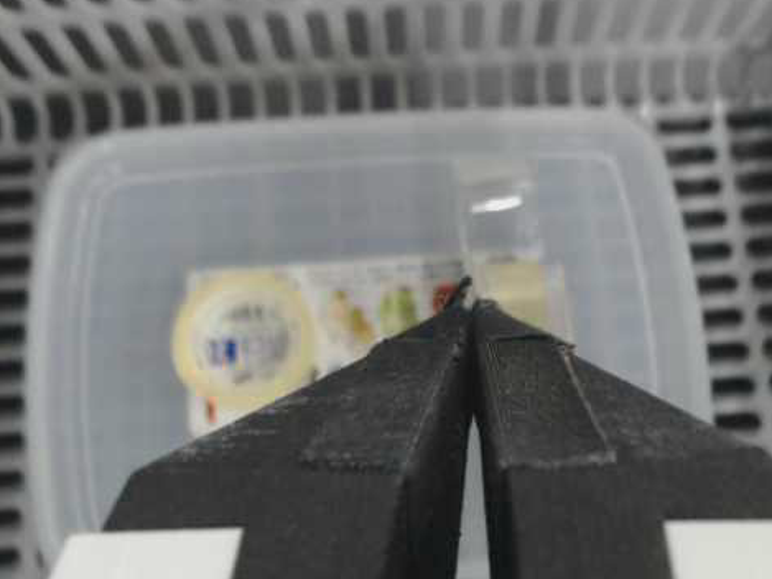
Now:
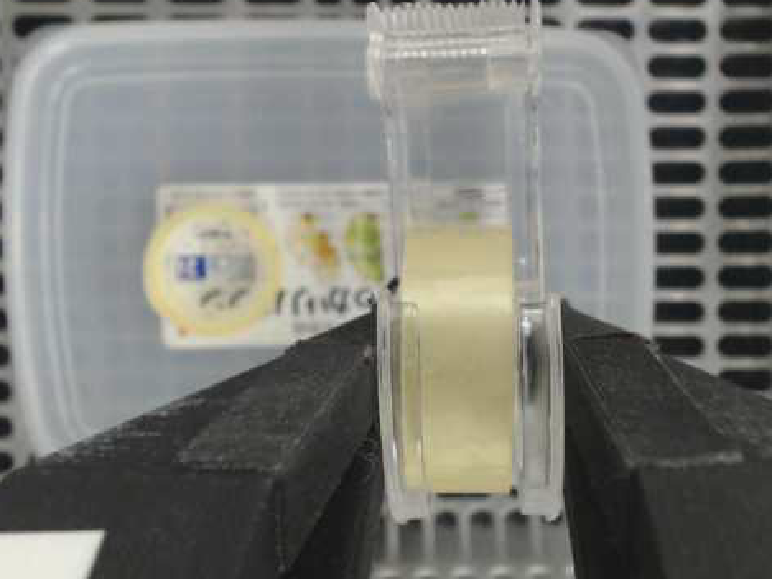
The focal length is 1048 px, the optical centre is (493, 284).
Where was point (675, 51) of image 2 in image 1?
[689, 175]
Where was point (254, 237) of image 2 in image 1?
[286, 317]
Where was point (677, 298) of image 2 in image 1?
[732, 408]
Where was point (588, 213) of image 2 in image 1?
[626, 275]
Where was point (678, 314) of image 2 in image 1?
[737, 426]
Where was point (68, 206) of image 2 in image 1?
[93, 297]
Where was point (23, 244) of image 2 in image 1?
[48, 328]
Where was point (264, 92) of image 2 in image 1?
[293, 179]
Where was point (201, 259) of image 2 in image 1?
[232, 342]
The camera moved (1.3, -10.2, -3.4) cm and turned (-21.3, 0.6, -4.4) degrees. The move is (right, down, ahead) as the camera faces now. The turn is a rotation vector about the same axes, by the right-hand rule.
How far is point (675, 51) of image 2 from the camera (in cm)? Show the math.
In image 1: (689, 175)
Lens distortion: small
With the camera's turn undone = (689, 175) rotated by (21.3, -0.6, 4.4) degrees = (724, -236)
Parallax in y = -236 - 51 = -287 px
Pixels from centre = -236 - 284 = -520 px
Depth = (focal length · move down - pixels from centre · move ahead) / parallax = (1048 · (-10.2) - (-520) · (-3.4)) / (-287) = (-10689.6 - 1768) / (-287) = -12457.6 / (-287) = 43.4 cm
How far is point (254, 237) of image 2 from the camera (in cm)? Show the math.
In image 1: (286, 317)
Lens distortion: small
With the camera's turn undone = (286, 317) rotated by (21.3, -0.6, 4.4) degrees = (275, -105)
Parallax in y = -105 - 237 = -342 px
Pixels from centre = -105 - 284 = -389 px
Depth = (focal length · move down - pixels from centre · move ahead) / parallax = (1048 · (-10.2) - (-389) · (-3.4)) / (-342) = (-10689.6 - 1322.6) / (-342) = -12012.2 / (-342) = 35.1 cm
